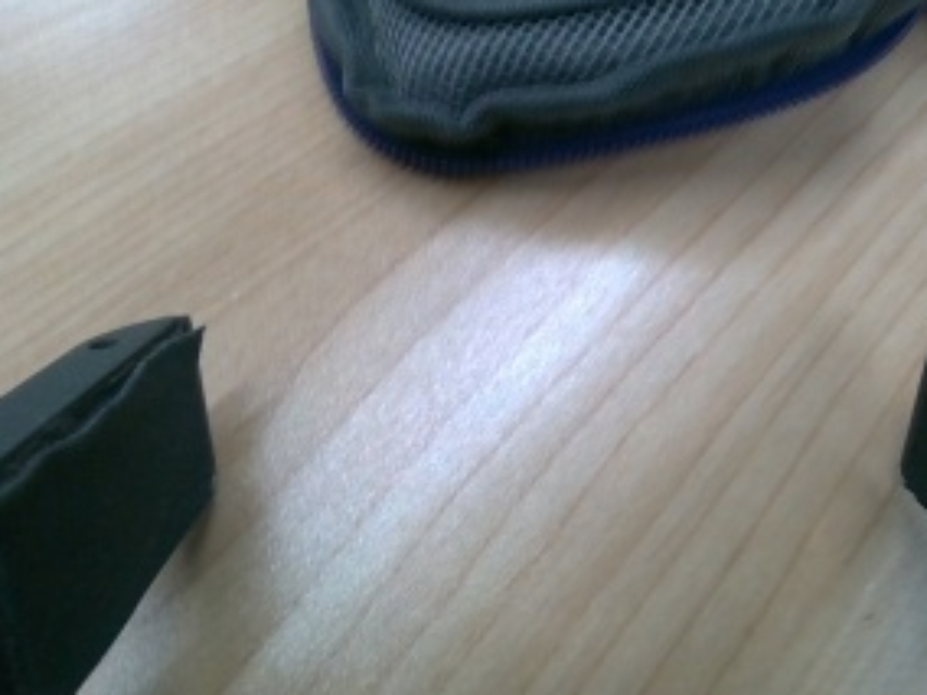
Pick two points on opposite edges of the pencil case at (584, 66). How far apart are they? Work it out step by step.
True size ≈ 8.7 cm
Edges: (321, 66), (866, 66)
Apparent size = 866 - 321 = 545 px
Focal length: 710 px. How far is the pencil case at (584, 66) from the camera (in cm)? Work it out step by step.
Depth = focal length · true size / apparent size = 710 · 8.7 / 545 = 11.3 cm
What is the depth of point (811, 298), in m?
0.111
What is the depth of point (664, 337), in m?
0.107
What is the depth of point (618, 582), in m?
0.093
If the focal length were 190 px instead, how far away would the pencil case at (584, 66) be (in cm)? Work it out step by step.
Depth = focal length · true size / apparent size = 190 · 8.7 / 545 = 3.0 cm
